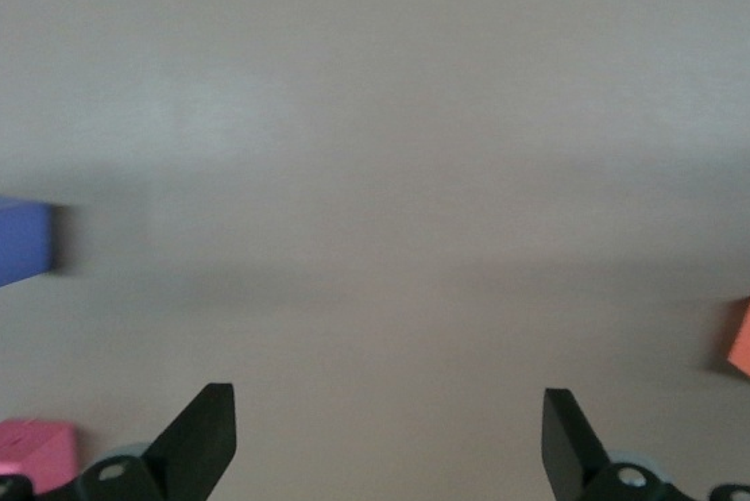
If detections are sorted by top-left-origin y in ascending order, which comes first, the red-pink cube at (x=33, y=449) or the purple-blue cube at (x=18, y=223)?
A. the purple-blue cube B. the red-pink cube
Answer:
A
If a scanner read this picture from top to bottom, which of the purple-blue cube at (x=18, y=223) or the red-pink cube at (x=33, y=449) would get scanned last?
A. the purple-blue cube B. the red-pink cube
Answer:
B
Should a rope on the purple-blue cube at (x=18, y=223) be pulled rightwards to centre it in the frame?
A. yes B. no
Answer:
A
